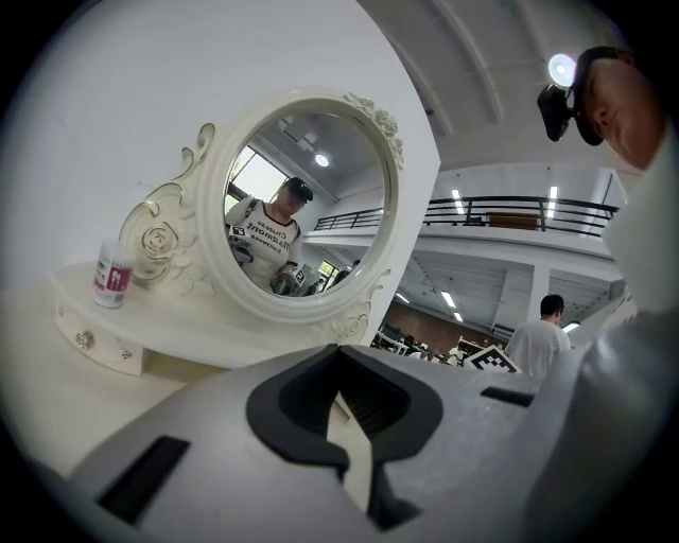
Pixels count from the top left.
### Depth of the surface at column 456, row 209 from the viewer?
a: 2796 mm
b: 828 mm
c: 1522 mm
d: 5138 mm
a

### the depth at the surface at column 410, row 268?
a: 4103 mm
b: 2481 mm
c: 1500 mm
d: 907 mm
a

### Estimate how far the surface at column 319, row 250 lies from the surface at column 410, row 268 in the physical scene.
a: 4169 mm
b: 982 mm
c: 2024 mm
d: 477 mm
a

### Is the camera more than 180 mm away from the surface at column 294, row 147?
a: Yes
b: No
a

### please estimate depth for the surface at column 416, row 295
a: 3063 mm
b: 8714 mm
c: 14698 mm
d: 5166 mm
d

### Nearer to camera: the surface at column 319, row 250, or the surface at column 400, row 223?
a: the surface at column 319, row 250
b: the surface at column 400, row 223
a

